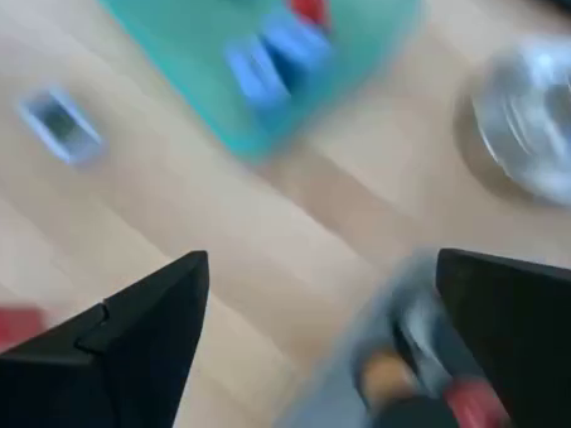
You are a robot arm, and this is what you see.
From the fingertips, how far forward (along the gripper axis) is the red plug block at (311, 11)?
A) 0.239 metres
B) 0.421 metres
A)
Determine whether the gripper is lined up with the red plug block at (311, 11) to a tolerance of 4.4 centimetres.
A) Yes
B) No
B)
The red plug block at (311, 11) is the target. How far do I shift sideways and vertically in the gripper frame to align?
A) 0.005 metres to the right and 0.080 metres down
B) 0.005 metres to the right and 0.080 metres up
B)
